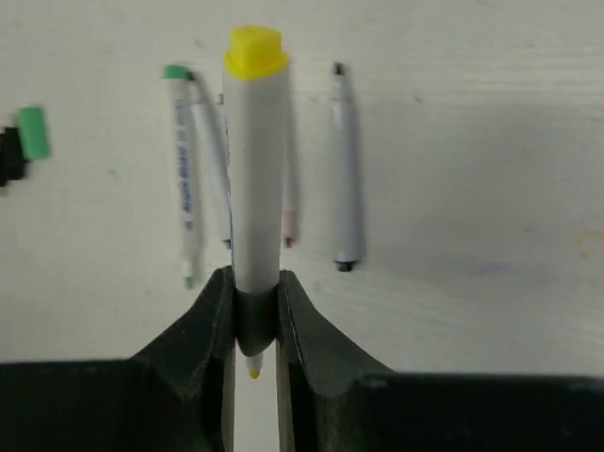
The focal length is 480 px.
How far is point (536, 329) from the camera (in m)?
0.18
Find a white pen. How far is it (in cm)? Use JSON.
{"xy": [345, 191], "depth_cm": 20.5}
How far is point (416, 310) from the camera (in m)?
0.20
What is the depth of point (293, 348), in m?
0.09
